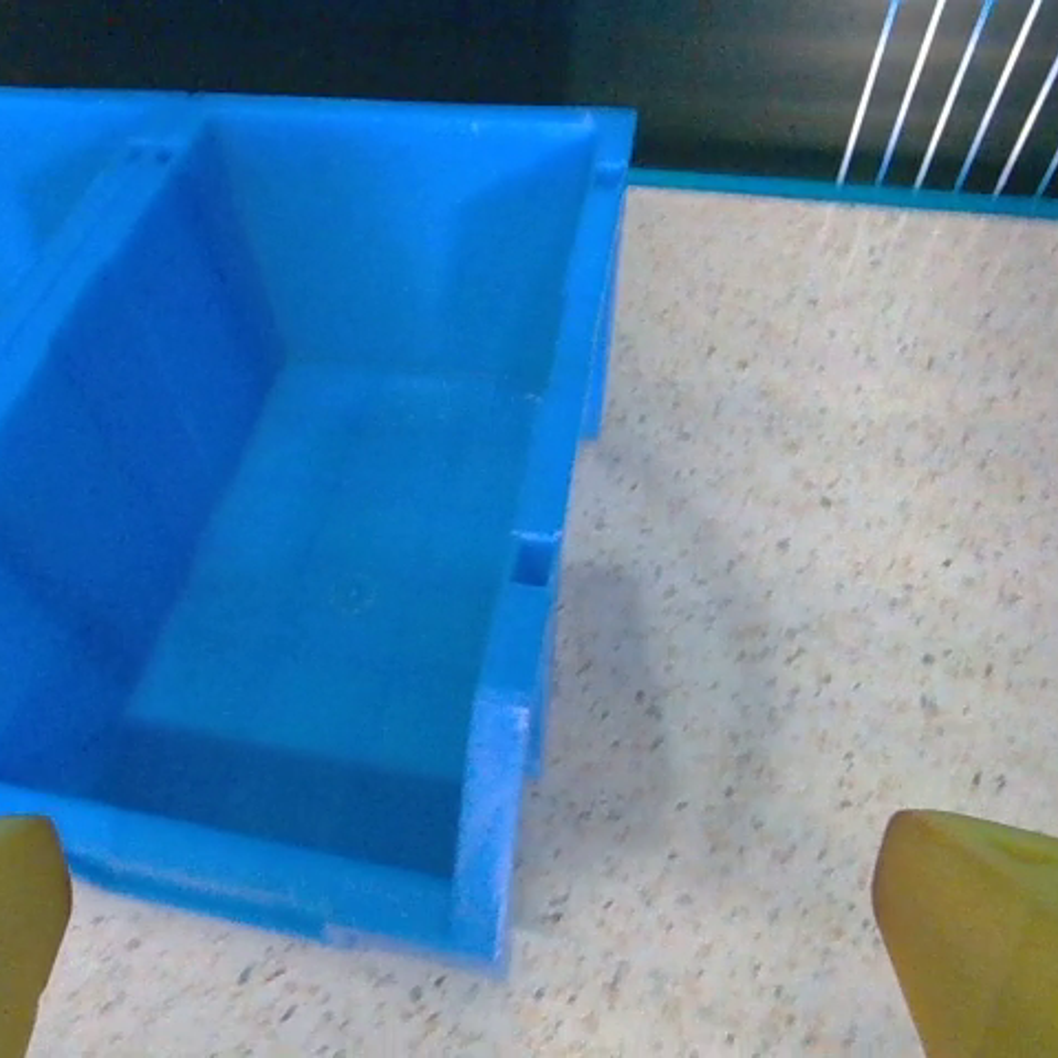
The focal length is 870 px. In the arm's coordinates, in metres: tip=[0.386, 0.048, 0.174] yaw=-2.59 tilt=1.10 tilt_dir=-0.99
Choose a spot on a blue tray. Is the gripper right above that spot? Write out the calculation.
Blue tray: at (190, 578)
Where the gripper would land: (504, 1046)
Gap right in the image ≈ -0.108 m
Gap up in the image ≈ 0.146 m
Image right, in the arm's axes = (cos(yaw), sin(yaw)) = (cos(-2.59), sin(-2.59)) = (-0.852, -0.524)
Image up, in the arm's axes = (-sin(yaw), cos(yaw)) = (0.524, -0.852)
Move = gap right * image right + gap up * image up = -0.108 * (-0.852, -0.524) + 0.146 * (0.524, -0.852) = (0.169, -0.068) m
Target = tip + move = (0.386, 0.048) + (0.169, -0.068) = (0.555, -0.020) m
Distance to move = sqrt(0.169^2 + (-0.068)^2) = 0.182 m
Lined up (within 0.02 m)? 0.182 >= 0.02, so no
